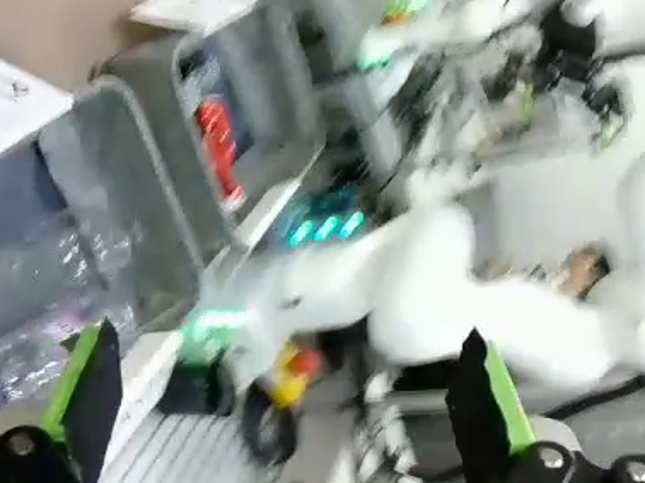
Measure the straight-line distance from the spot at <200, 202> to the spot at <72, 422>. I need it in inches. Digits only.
19.9
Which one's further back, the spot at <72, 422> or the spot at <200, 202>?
spot at <200, 202>
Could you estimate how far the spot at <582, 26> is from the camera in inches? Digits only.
24.5
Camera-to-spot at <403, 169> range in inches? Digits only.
81.3
